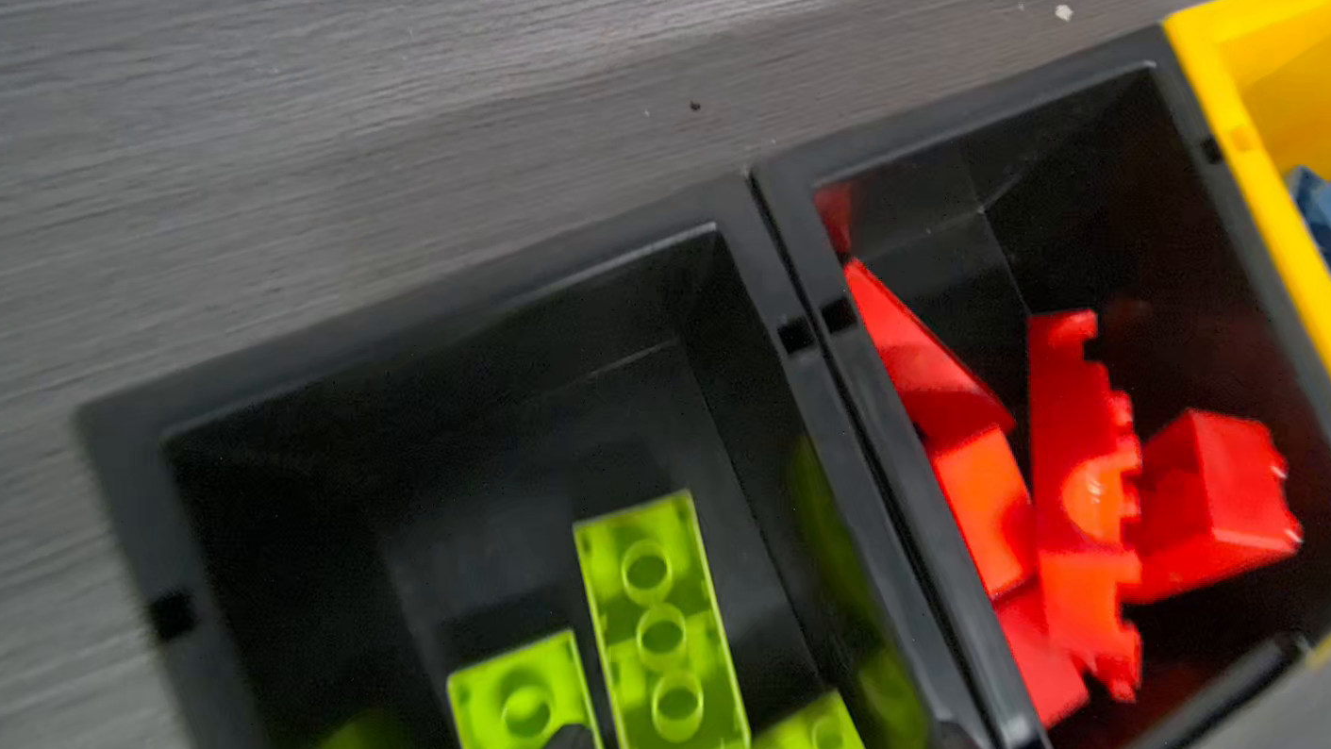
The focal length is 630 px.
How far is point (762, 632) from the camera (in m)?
0.188
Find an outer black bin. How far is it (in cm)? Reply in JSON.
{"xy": [1048, 194], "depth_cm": 19.7}
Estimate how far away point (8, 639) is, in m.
0.154
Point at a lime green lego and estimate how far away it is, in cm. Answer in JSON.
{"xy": [671, 681], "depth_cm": 15.7}
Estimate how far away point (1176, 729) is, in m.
0.167
